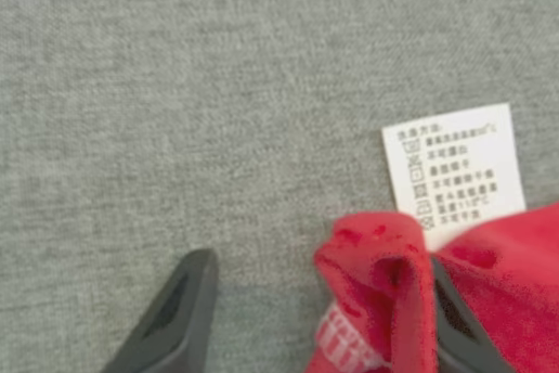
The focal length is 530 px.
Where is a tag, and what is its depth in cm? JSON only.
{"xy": [455, 165], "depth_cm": 10.6}
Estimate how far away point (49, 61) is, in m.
0.10
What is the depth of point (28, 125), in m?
0.10
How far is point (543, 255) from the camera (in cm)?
10.1
